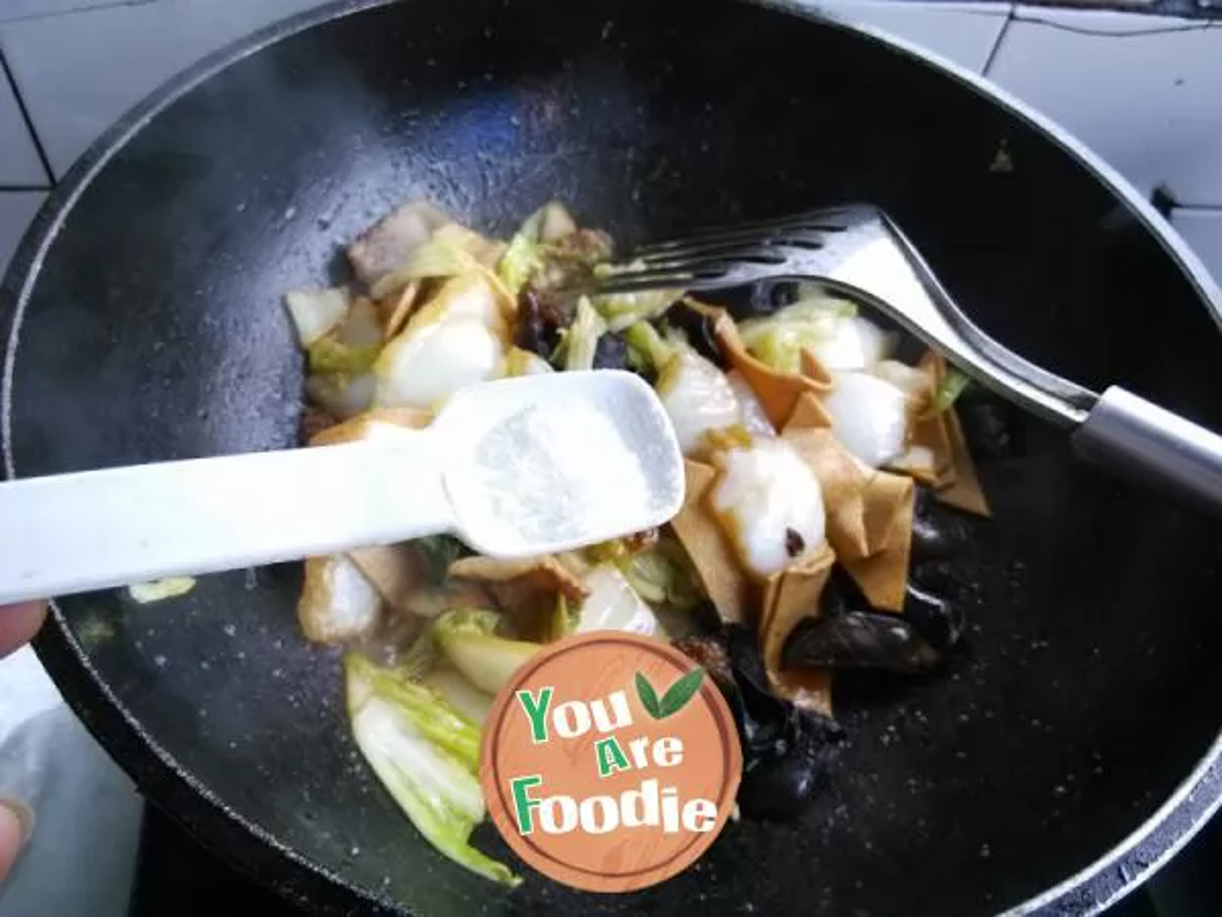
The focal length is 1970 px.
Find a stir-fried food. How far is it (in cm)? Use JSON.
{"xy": [709, 581], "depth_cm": 53.6}
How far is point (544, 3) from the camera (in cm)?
57.5
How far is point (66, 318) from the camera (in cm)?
49.8
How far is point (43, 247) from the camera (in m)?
0.488
